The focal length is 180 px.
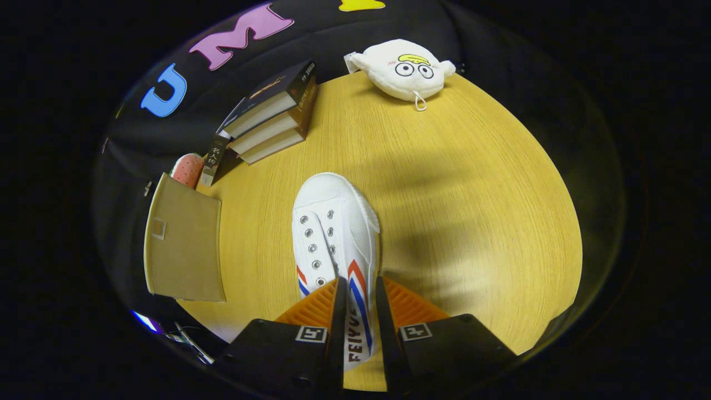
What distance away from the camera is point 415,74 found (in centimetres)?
19.6

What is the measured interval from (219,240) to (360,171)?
0.35 m

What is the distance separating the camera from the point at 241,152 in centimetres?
31.4

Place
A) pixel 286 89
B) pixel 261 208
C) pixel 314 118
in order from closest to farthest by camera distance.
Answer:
pixel 286 89 → pixel 261 208 → pixel 314 118

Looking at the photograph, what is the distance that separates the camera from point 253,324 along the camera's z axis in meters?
0.06

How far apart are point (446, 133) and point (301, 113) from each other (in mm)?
260

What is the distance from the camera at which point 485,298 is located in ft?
0.43

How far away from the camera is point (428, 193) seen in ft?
0.64

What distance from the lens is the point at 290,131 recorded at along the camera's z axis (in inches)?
11.32

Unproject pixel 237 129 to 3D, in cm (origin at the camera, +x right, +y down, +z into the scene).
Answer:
(-23.0, -16.7, 25.3)

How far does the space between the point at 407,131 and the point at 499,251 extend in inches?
8.51

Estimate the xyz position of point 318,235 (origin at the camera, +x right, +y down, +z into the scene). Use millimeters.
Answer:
(-40, 30, 168)

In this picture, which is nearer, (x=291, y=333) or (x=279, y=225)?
(x=291, y=333)

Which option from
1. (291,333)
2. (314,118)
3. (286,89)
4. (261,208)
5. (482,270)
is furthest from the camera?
(314,118)

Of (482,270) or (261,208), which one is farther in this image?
(261,208)

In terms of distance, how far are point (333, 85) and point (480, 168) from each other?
44.5 cm

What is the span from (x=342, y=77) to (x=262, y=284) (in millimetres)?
603

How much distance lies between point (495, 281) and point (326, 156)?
299 mm

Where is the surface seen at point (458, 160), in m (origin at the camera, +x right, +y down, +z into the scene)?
(0.120, -0.065, 0.194)

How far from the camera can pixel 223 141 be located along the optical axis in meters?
0.27

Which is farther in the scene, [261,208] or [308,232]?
[261,208]

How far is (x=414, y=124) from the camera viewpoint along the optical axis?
23.9cm

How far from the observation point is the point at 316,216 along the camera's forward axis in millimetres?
176
